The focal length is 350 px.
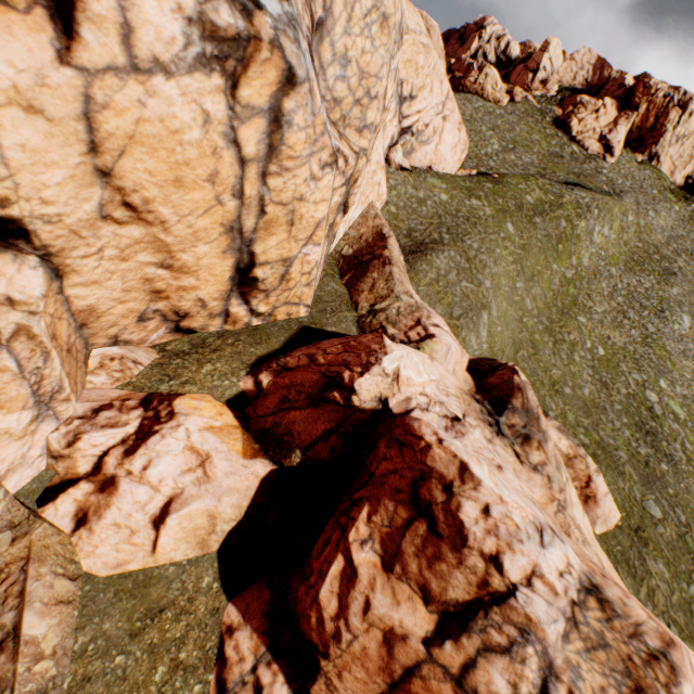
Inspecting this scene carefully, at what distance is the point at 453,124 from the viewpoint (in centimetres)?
3350

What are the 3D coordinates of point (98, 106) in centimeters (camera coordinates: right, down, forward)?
(-554, -535, 773)

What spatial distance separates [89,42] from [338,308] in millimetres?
14866

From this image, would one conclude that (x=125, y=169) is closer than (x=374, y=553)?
Yes

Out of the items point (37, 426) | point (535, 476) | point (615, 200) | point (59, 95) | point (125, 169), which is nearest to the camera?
point (59, 95)

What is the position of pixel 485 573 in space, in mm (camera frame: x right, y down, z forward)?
(3841, 6281, 9641)

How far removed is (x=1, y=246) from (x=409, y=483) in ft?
42.1

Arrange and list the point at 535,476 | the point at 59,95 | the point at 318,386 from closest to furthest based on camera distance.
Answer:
the point at 59,95 → the point at 318,386 → the point at 535,476

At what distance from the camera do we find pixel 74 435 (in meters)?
10.7

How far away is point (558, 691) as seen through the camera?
858 centimetres

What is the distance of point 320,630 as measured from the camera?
9.43 meters

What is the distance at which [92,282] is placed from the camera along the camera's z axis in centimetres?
1064

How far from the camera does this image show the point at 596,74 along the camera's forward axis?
217ft

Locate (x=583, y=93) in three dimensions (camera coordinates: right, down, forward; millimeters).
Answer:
(45620, -48752, 66812)

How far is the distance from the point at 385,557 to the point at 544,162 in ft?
209

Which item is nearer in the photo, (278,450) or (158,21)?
(158,21)

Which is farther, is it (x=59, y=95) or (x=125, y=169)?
(x=125, y=169)

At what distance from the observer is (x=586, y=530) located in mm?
16688

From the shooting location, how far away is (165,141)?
29.5 feet

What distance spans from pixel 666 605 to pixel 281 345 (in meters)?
24.4

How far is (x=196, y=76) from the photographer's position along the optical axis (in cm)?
860

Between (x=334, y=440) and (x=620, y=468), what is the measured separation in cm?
2328

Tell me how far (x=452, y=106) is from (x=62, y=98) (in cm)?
3404
